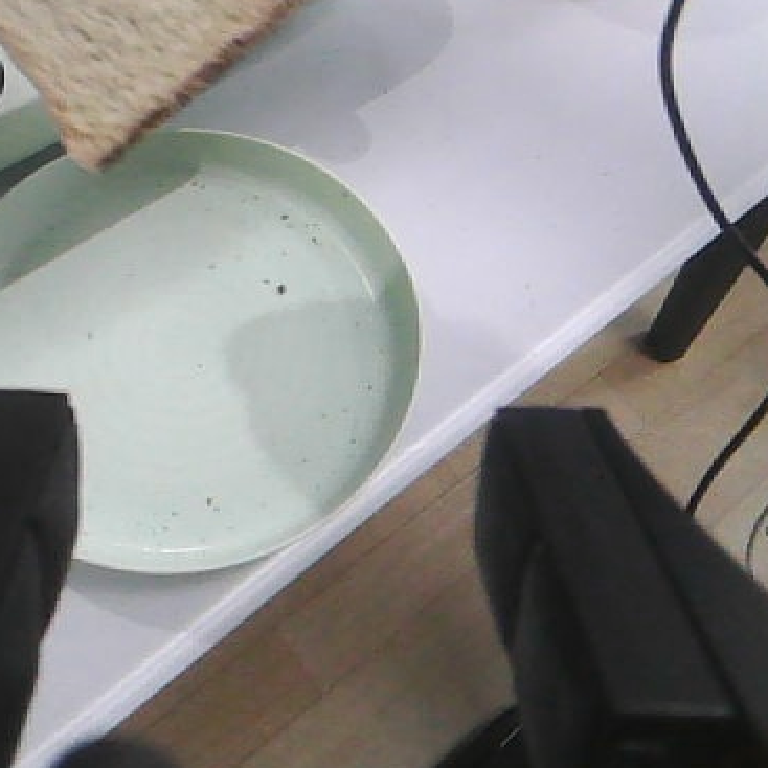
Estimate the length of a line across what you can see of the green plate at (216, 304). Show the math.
Physical size ≈ 18.0 cm
Edges: (36, 172), (334, 509)
Size in the image = √((334 - 36)² + (509 - 172)²) = 450 px
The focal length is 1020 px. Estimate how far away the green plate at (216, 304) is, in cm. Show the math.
Depth = focal length × physical size / size in the image = 1020 × 18.0 / 450 = 40.8 cm
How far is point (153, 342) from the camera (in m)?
0.401
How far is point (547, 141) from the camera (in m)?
0.471
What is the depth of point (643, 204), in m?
0.454
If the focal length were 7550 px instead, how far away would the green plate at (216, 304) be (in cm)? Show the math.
Depth = focal length × physical size / size in the image = 7550 × 18.0 / 450 = 302.0 cm
